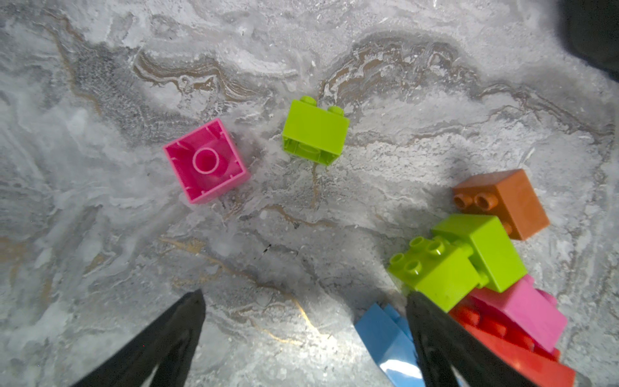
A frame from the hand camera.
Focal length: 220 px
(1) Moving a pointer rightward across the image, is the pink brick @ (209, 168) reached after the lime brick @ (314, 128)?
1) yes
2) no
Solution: 2) no
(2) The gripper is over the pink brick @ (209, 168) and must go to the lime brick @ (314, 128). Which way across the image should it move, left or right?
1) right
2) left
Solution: 1) right
